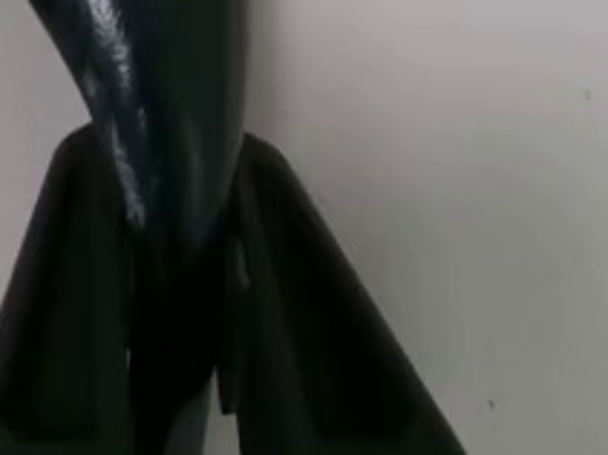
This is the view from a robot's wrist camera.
Operator: Ranking pixel (384, 234) and pixel (301, 436) by distance from the camera, which comes out farther?
Robot: Pixel (384, 234)
Operator: Distance of pixel (344, 119) from the lens? Roughly is fine.
Robot: 5 inches
Operator: If you measured from the camera, would pixel (459, 99) or pixel (157, 41) be closer?
Robot: Pixel (157, 41)
Operator: I need to know if pixel (517, 303) is closer than 3 inches to the camera.
Robot: Nope
